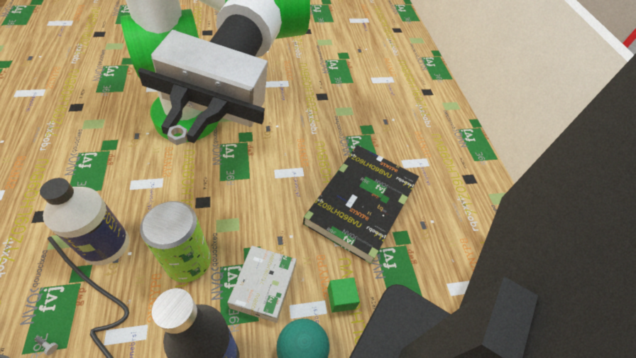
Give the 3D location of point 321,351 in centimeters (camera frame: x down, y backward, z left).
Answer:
(20.5, -42.7, -0.5)

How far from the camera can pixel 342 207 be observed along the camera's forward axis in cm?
58.4

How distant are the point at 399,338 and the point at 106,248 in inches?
16.59

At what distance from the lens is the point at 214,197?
0.60 meters

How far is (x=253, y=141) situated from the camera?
681 millimetres

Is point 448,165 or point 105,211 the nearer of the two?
point 105,211

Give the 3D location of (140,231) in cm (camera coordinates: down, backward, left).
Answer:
(6.2, -43.0, 21.2)

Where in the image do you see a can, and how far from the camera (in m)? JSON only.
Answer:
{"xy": [176, 241], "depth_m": 0.423}

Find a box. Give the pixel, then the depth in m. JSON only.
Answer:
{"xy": [262, 284], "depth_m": 0.497}

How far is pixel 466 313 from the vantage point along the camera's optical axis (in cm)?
29.8

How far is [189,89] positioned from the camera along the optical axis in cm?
36.2

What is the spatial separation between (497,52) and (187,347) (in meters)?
0.71

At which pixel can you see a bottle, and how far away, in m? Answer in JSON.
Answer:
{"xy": [192, 327], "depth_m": 0.293}

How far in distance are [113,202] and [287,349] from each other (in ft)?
1.22

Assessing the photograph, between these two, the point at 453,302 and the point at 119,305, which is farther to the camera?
the point at 453,302

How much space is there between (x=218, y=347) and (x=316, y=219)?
0.26m

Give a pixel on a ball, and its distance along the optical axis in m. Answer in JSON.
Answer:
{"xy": [302, 340], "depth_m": 0.423}

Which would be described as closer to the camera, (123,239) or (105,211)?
(105,211)

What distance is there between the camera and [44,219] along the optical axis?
1.444 feet

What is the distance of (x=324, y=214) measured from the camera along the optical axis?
0.57 metres

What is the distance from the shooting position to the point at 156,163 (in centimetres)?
63.3
